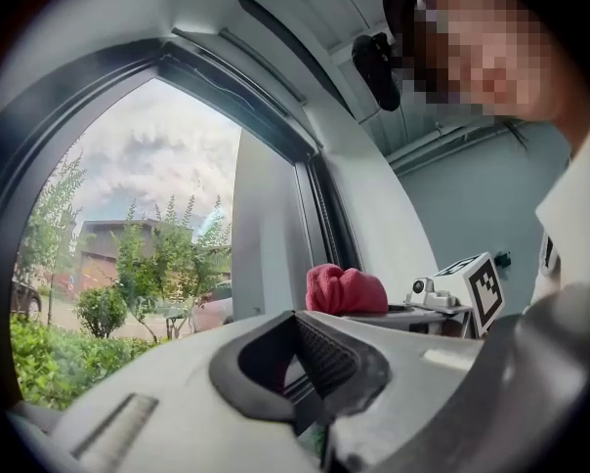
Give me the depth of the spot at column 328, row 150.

65.8 cm

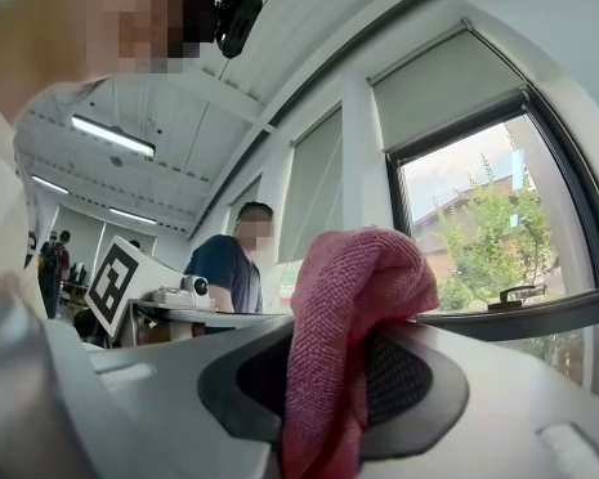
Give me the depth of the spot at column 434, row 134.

66.9 cm

